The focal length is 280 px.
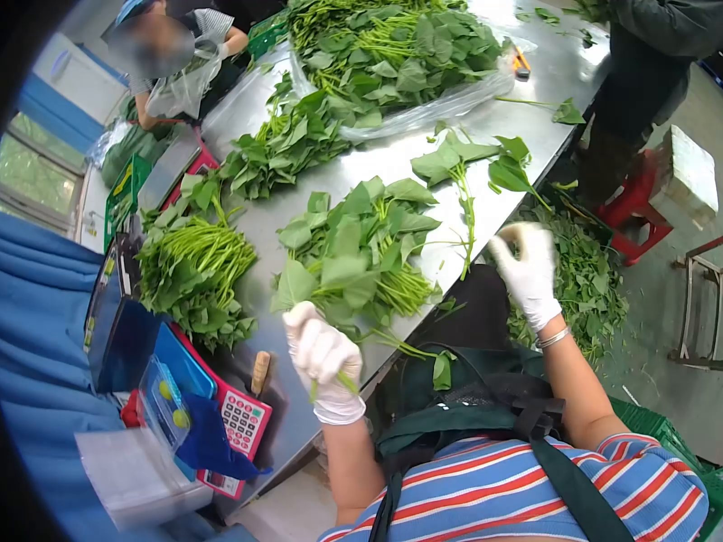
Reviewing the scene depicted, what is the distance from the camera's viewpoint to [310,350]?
0.255m

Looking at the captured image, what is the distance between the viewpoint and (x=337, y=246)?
37.3cm

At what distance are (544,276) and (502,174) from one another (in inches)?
8.17

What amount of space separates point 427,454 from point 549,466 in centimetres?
13.7

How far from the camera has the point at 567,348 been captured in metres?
0.279

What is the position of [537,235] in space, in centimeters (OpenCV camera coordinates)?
(23.5, -5.0, 31.7)

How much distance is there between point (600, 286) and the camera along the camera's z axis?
0.750 metres

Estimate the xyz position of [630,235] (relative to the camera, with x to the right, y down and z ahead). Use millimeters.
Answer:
(1329, -191, 888)

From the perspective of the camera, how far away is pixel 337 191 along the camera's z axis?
54.4 centimetres

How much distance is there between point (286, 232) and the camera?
19.09 inches

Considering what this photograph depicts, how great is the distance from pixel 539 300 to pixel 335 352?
25.5 cm

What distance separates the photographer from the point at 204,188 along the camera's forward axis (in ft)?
1.898

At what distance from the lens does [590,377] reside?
10.00 inches

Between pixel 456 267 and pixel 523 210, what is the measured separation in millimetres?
750

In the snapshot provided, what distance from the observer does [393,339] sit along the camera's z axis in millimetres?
426

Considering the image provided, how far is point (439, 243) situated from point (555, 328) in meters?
0.229

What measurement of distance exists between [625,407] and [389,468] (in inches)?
43.83

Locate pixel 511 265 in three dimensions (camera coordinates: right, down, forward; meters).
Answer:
(0.189, -0.007, 0.315)
